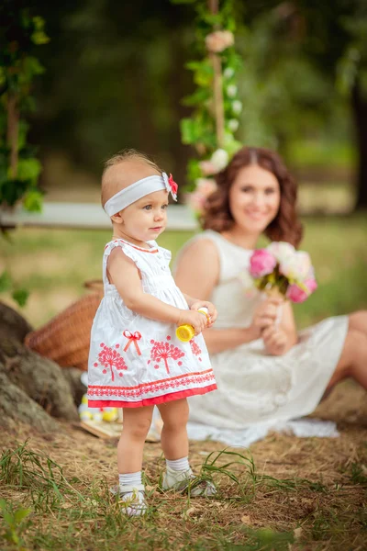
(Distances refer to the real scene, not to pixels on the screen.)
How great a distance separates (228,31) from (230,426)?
2266 millimetres

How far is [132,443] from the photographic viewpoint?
2.47 metres

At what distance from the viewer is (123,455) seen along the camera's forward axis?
2.48 m

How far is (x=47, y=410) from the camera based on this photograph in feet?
11.6

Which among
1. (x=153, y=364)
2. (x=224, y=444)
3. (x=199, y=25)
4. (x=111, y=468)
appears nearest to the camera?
(x=153, y=364)

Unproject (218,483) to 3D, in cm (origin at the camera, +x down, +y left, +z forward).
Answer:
(78, -13, 276)

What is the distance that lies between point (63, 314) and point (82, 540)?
5.46 feet

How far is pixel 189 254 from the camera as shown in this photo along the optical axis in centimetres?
373

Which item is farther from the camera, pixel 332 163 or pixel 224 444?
pixel 332 163

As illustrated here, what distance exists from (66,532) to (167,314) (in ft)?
2.44

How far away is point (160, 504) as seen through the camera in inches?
98.9

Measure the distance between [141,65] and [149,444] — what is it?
1183 centimetres

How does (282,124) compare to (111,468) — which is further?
(282,124)

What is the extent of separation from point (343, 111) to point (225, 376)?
15.6m

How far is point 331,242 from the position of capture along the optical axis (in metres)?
10.3

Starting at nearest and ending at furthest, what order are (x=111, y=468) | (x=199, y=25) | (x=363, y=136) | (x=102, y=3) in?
(x=111, y=468), (x=199, y=25), (x=102, y=3), (x=363, y=136)

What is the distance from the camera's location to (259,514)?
2523mm

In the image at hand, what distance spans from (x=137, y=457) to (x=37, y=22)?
2377 millimetres

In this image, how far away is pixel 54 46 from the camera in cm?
1318

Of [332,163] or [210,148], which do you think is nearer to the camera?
[210,148]

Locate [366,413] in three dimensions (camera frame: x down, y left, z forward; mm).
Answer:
(790, -1047, 4199)

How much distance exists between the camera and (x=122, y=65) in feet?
46.7

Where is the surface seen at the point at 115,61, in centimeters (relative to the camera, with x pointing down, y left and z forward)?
(-373, 120, 1285)
